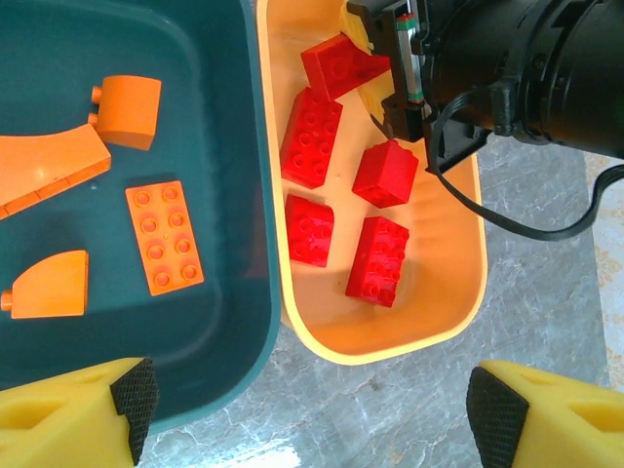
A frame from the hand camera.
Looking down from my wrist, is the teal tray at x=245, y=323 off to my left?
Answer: Yes
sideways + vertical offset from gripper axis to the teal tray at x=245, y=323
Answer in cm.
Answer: Left by 3.7 centimetres / down by 6.5 centimetres
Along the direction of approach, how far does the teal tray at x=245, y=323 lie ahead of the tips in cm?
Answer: 10.1 centimetres
